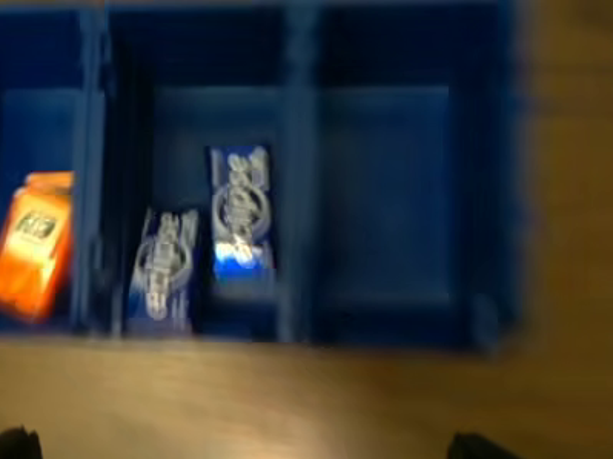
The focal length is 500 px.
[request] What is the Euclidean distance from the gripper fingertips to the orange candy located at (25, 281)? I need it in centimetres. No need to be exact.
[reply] 21 centimeters in a straight line.
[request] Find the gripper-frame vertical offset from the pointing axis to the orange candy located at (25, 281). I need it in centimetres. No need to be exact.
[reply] You'd move 5 centimeters down.
